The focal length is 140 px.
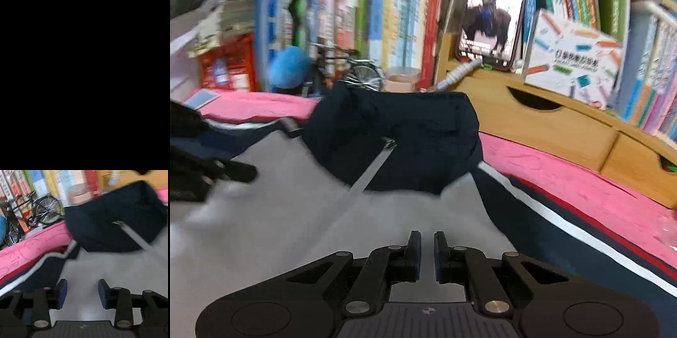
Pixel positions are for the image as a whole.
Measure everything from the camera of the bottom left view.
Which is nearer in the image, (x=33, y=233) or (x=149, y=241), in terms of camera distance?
(x=149, y=241)

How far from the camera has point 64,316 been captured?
0.465 ft

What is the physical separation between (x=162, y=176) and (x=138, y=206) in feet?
0.611

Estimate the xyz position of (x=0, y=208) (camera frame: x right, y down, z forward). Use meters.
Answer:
(-0.177, -0.094, 0.250)

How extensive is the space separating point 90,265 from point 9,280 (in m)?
0.117

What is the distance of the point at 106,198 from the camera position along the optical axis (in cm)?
25.7

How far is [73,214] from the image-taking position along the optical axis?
215 millimetres

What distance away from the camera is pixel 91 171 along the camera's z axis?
0.898 ft

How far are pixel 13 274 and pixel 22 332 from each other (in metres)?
0.161

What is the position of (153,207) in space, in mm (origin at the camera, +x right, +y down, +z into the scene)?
(137, -91, 244)

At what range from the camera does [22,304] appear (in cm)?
8.5

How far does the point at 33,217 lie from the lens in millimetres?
298

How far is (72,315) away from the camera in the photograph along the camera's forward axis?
142mm

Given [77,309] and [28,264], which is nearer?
[77,309]

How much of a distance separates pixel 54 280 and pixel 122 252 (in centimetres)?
9.7

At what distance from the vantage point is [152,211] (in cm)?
24.4

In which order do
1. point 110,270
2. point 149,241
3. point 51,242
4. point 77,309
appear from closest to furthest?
point 77,309, point 110,270, point 149,241, point 51,242
